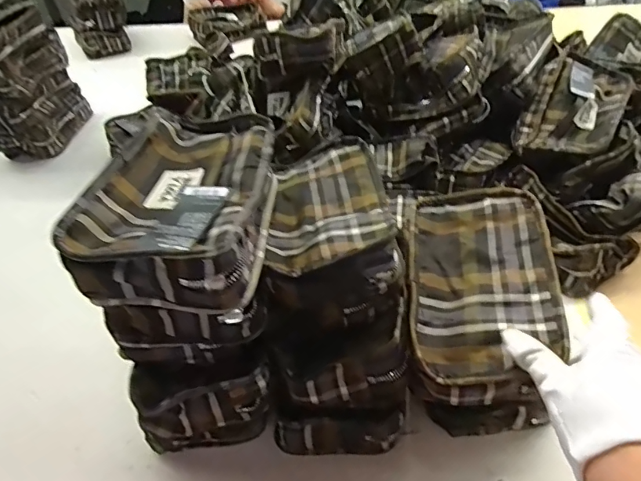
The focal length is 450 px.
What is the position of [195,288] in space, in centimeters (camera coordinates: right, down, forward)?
(-8.2, 3.2, 29.7)

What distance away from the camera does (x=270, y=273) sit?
356 mm

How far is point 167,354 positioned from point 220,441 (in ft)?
0.411

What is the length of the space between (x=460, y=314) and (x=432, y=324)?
0.082ft

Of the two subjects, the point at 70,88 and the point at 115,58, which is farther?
the point at 115,58

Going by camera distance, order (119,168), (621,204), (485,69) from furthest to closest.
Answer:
(485,69) > (621,204) > (119,168)

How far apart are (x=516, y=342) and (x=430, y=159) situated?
32.9 cm

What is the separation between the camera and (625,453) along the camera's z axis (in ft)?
0.788

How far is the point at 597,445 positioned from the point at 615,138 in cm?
48.9

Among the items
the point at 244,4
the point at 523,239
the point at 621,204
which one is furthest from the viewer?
the point at 244,4

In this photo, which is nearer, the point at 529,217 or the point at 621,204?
the point at 529,217

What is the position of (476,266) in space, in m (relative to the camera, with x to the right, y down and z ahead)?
(0.144, 0.024, 0.416)

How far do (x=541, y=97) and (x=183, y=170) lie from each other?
0.564 meters

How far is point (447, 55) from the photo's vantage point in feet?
2.117

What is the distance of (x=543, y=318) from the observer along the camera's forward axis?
364 millimetres

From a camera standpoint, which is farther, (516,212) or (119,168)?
(516,212)

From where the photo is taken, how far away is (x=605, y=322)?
0.320 meters

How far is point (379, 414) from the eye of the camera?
40.2cm

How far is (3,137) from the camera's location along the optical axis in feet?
2.595

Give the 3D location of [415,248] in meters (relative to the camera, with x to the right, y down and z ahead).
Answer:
(0.091, 0.008, 0.428)

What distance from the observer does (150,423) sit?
0.390m

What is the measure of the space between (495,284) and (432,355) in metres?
0.085

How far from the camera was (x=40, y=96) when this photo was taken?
0.798 metres
